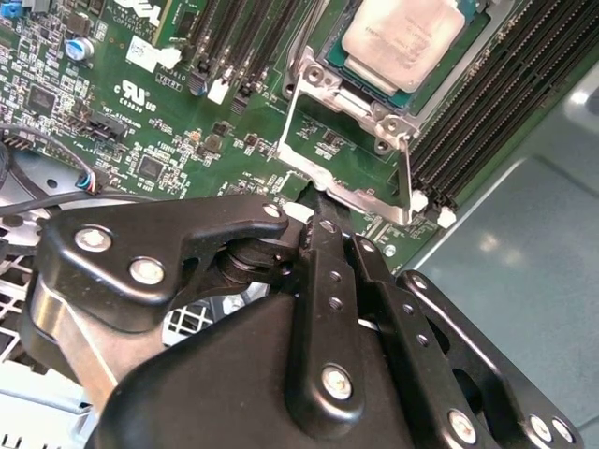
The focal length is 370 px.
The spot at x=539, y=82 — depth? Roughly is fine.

About 18 cm.

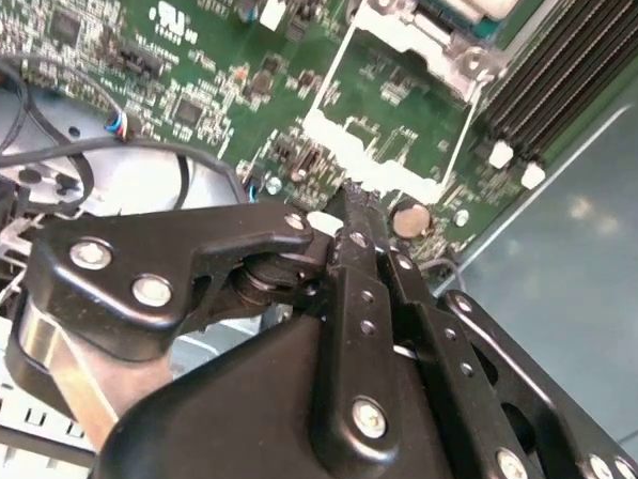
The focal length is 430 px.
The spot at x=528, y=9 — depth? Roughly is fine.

About 17 cm.

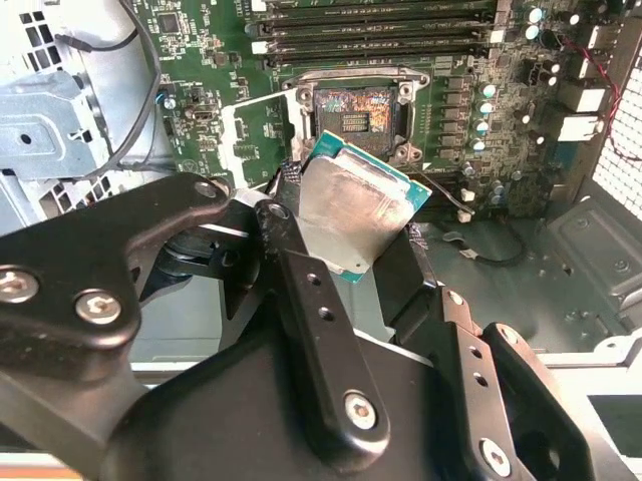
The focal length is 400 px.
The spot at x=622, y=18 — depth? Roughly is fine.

About 24 cm.

